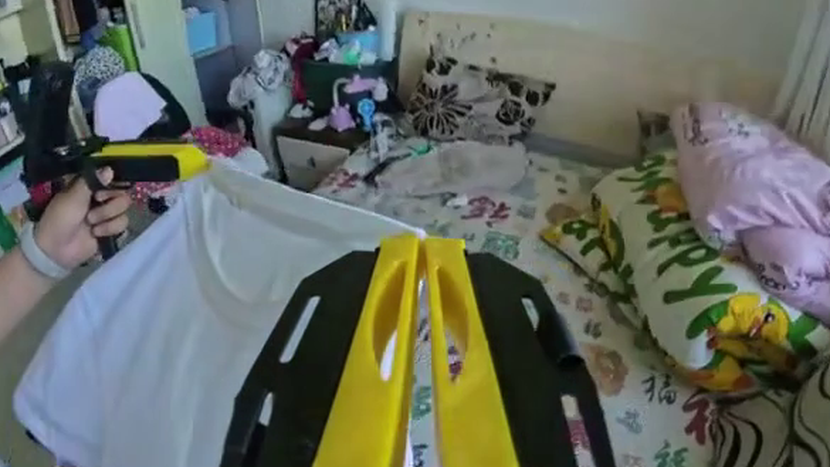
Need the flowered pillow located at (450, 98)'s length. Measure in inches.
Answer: 21.3 in.
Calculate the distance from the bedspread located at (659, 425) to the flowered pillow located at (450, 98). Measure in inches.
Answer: 55.2 in.
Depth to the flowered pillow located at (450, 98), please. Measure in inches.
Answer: 63.4 in.
